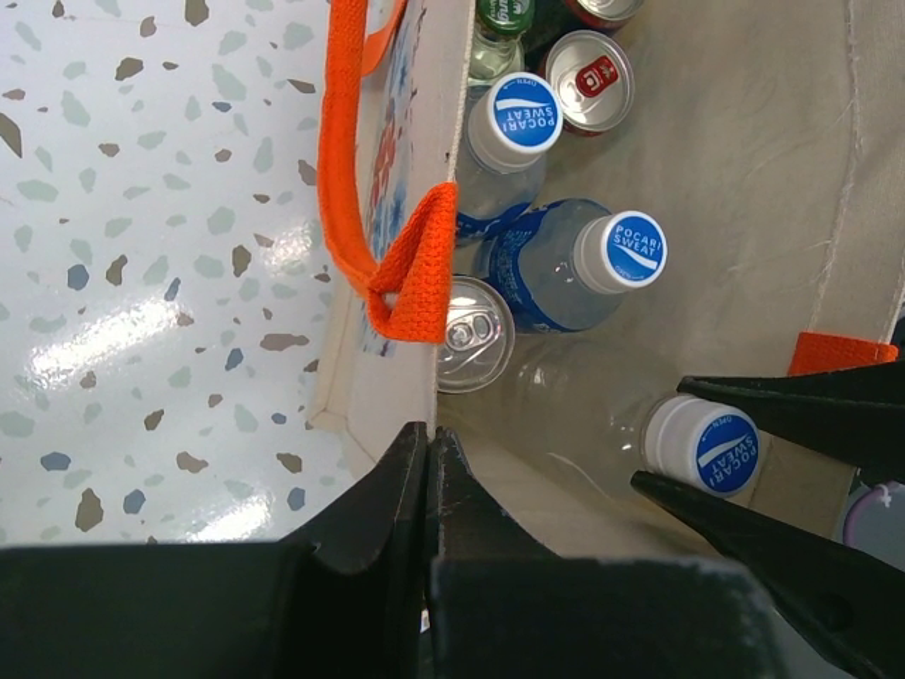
Operator: distance from fingertips to the orange strap at (416, 268)? [centimetres]
Robot: 4.5 centimeters.
Operator: How far is the Pocari Sweat bottle at (514, 123) from my fingertips? [centimetres]
Robot: 11.7 centimeters.
Operator: Please report the left/right offset of the red-and-silver can at (586, 67) from the gripper. [centimetres]
Robot: Right 7.4 centimeters.
Operator: How far forward of the tool tip is the red-and-silver can at (586, 67), along the tool axis? [centimetres]
Robot: 21.4 centimeters.
